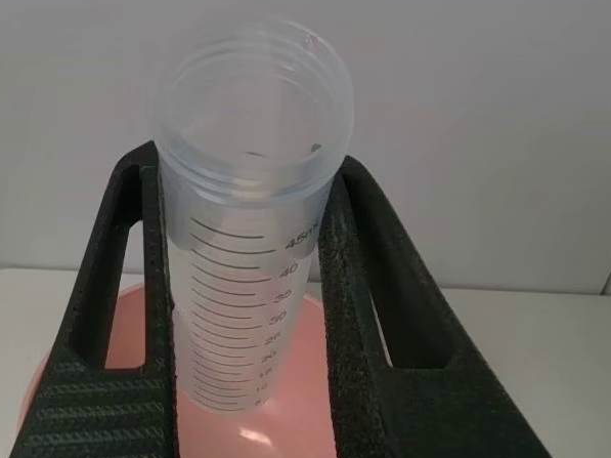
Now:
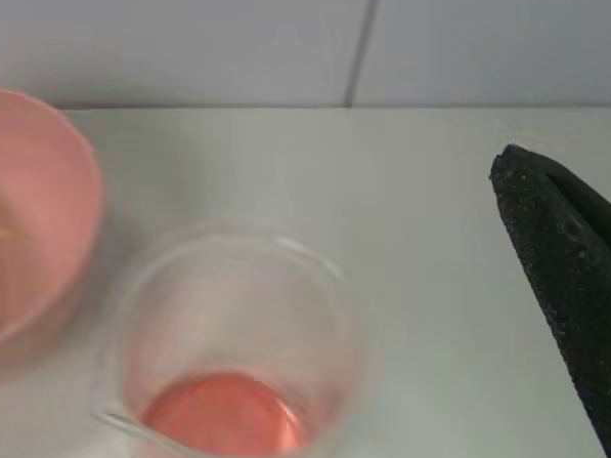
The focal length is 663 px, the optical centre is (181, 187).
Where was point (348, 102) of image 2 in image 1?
[604, 291]
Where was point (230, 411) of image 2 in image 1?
out of view
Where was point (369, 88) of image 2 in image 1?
out of view
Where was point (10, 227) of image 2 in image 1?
[258, 418]
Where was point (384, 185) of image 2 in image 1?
out of view
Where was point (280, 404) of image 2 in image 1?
out of view
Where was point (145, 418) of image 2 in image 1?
out of view
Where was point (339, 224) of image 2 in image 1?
out of view
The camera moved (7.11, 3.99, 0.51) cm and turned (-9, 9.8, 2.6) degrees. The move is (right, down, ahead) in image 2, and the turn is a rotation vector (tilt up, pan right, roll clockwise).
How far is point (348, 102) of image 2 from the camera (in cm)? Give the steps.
Same point in image 1: (604, 291)
Lens distortion: small
Without the rotation = (604, 291) rotated by (9, -9.8, -2.6) degrees = (457, 166)
Shift in x = 457 - 348 = 109 px
Pixels from centre = 457 - 181 = 276 px
Depth = (focal length * move right - pixels from centre * move ahead) / shift = (663 * 7.11 - 276 * 0.51) / 109 = (4713.93 - 140.76) / 109 = 4573.17 / 109 = 42.0 cm
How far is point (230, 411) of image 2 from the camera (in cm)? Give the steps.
Same point in image 1: out of view, so can't triangulate
Estimated depth ≈ 29.0 cm
